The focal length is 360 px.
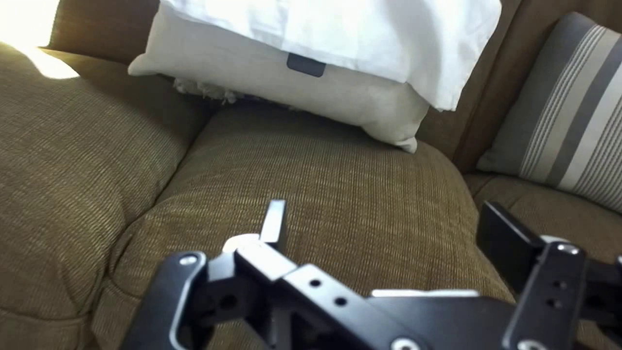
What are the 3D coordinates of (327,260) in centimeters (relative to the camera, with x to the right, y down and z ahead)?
(2.0, 10.4, 43.3)

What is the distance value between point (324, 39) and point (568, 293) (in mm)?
402

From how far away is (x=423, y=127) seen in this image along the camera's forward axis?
0.768m

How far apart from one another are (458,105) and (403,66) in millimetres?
336

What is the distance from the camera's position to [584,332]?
483 millimetres

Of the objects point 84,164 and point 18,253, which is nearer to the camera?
point 18,253

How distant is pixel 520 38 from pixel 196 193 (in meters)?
0.699

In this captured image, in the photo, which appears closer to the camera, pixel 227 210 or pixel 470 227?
pixel 227 210

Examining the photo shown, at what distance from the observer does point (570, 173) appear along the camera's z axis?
66.8cm

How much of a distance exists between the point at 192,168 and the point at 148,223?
0.410ft

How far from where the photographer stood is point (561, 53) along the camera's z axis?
0.673 meters

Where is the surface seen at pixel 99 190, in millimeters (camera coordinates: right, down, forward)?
(-263, 19, 447)

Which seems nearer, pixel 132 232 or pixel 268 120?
pixel 132 232

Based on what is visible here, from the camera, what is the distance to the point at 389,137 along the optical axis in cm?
56.3

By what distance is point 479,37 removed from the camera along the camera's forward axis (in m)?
0.463

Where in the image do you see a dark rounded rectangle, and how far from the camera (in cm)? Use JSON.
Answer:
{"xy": [306, 65], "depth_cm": 42.6}

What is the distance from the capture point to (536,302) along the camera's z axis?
0.275 feet

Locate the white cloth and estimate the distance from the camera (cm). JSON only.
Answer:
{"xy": [350, 28], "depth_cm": 43.3}

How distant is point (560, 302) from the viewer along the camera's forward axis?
0.084 metres
